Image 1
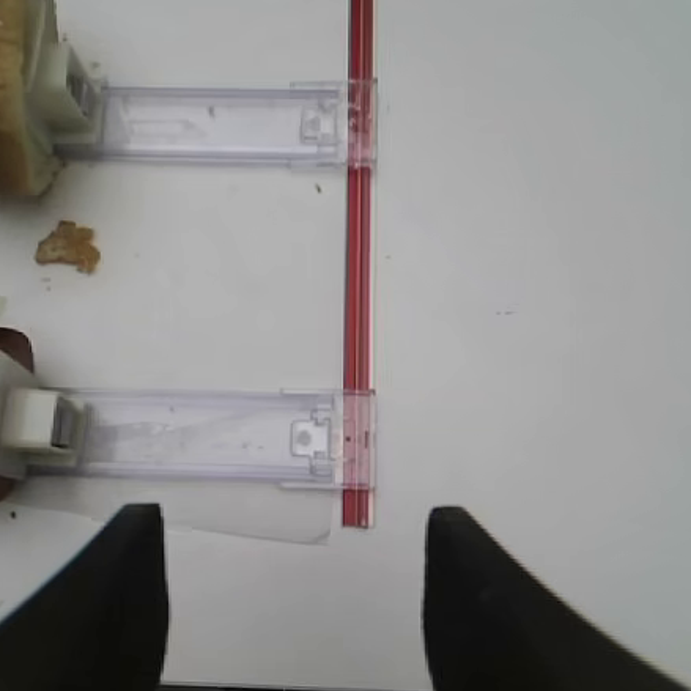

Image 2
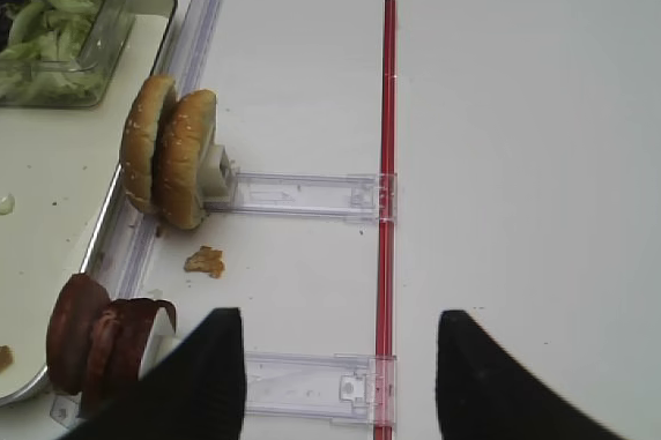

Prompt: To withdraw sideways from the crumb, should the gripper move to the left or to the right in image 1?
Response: Right

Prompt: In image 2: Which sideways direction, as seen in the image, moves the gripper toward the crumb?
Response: Left

